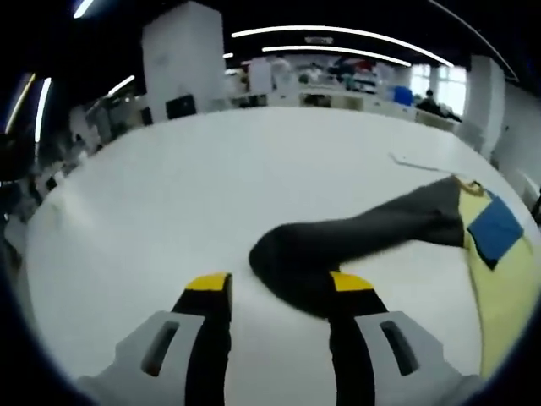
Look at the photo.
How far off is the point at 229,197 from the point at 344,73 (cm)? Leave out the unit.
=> 621
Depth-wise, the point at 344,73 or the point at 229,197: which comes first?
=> point at 229,197
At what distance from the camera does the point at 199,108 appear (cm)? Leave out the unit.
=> 208
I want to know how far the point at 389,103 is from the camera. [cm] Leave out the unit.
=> 166
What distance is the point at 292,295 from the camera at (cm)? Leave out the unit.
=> 13
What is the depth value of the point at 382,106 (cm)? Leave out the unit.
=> 171
